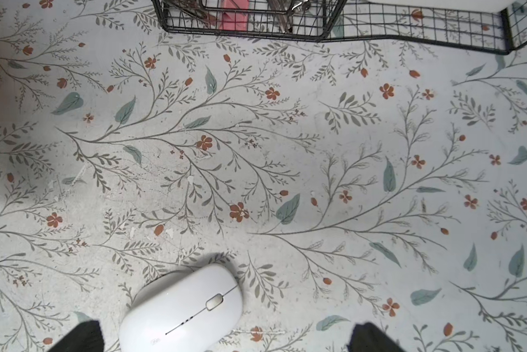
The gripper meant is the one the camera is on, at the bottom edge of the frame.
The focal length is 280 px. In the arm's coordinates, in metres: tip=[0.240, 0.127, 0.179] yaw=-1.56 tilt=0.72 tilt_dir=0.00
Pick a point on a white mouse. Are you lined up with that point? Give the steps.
White mouse: pixel (182, 322)
Spot straight below the gripper: (228, 288)
Gap right in the picture ≈ -0.038 m
Gap up in the picture ≈ -0.025 m
Picture right, in the arm's axes = (cos(yaw), sin(yaw)) = (cos(-1.56), sin(-1.56)) = (0.011, -1.000)
Picture up, in the arm's axes = (-sin(yaw), cos(yaw)) = (1.000, 0.011)
Move = gap right · picture right + gap up · picture up = -0.038 · (0.011, -1.000) + (-0.025) · (1.000, 0.011) = (-0.025, 0.038) m
Target = tip + move = (0.240, 0.127) + (-0.025, 0.038) = (0.215, 0.165) m
Length of the move = √((-0.025)² + 0.038²) = 0.045 m
Lined up (within 0.02 m)? 0.045 ≥ 0.02, so no
